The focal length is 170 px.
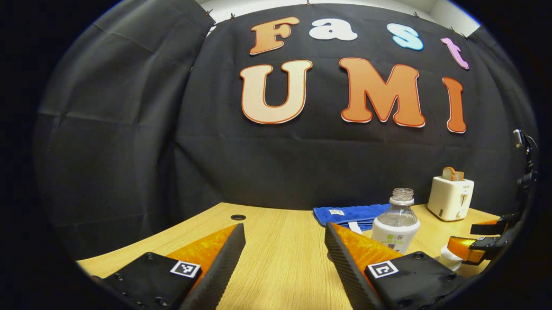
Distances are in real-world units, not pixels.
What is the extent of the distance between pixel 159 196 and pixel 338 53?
3.338 ft

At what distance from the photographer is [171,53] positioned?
0.56 metres

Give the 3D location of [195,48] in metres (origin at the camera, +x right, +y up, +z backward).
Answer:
(-0.480, 0.701, -0.717)

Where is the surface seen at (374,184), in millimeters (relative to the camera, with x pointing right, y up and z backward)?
(382, -131, -567)

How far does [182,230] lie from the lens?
370 millimetres

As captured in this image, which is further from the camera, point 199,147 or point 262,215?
point 199,147

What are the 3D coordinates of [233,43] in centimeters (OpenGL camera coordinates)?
(-23.6, 67.8, -70.1)

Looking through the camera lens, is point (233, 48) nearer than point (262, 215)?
No

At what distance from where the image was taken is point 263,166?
0.64 metres

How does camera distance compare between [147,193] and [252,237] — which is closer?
[252,237]

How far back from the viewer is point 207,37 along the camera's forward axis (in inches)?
29.05

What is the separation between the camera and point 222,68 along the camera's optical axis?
69.4 centimetres

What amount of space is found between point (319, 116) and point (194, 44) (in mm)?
863

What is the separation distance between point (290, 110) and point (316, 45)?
0.39 m

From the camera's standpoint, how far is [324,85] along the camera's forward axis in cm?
58.7

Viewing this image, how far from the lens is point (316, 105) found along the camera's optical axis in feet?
1.95

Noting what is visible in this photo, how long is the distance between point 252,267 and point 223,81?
0.78 meters

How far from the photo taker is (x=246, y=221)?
19.56 inches

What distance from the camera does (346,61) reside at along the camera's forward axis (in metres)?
0.56

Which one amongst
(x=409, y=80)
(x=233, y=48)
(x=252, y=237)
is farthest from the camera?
(x=233, y=48)

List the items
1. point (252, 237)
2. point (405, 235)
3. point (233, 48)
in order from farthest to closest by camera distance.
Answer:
point (233, 48), point (252, 237), point (405, 235)

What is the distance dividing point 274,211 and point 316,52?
772 mm

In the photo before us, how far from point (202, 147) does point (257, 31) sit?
753 millimetres
